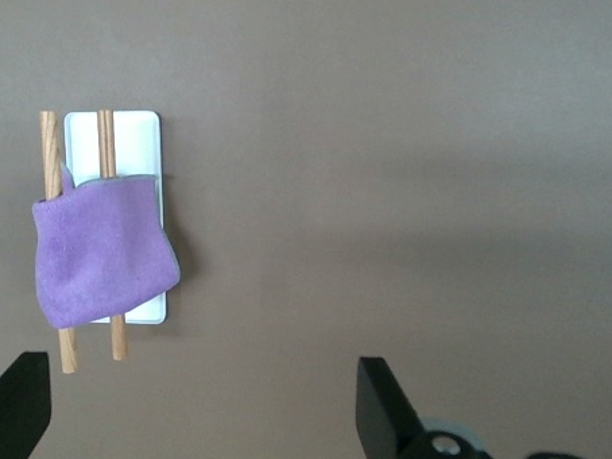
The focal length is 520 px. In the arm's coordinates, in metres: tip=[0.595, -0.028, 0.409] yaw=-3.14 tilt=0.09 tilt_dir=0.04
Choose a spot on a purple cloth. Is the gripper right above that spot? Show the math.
Purple cloth: at (105, 259)
Where the gripper would land: (264, 209)
Offset right in the image ≈ -0.139 m
Offset up in the image ≈ -0.030 m
Image right, in the arm's axes = (cos(yaw), sin(yaw)) = (cos(-3.14), sin(-3.14)) = (-1.000, -0.002)
Image up, in the arm's axes = (-sin(yaw), cos(yaw)) = (0.002, -1.000)
Move = offset right × image right + offset up × image up = -0.139 × (-1.000, -0.002) + (-0.030) × (0.002, -1.000) = (0.139, 0.030) m
New position = tip + move = (0.595, -0.028) + (0.139, 0.030) = (0.734, 0.002) m
Distance to move = √(0.139² + 0.030²) = 0.142 m
Lined up (within 0.02 m)? 0.142 ≥ 0.02, so no
